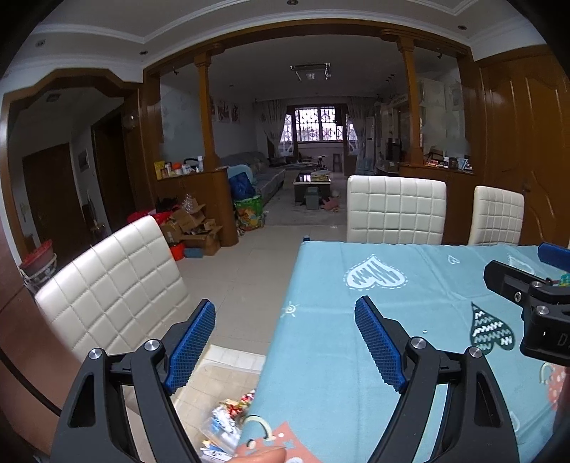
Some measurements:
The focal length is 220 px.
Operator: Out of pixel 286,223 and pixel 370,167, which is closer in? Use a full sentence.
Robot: When pixel 286,223 and pixel 370,167 are compared by distance to the camera, the closer is pixel 286,223.
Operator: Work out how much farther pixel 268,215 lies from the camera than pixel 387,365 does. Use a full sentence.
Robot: Subtracting the depth of pixel 387,365 from that of pixel 268,215 gives 10.4 ft.
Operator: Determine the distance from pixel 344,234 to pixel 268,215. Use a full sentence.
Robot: distance from pixel 344,234 to pixel 268,215 is roughly 4.1 ft
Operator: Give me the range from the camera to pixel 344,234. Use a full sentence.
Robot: From the viewpoint of this photo, pixel 344,234 is 8.1 ft away.
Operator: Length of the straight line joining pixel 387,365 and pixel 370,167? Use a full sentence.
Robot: The distance from pixel 387,365 to pixel 370,167 is 18.5 ft.
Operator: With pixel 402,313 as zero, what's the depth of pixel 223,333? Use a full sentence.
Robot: Compared with pixel 402,313, pixel 223,333 is farther from the lens by 3.0 ft.
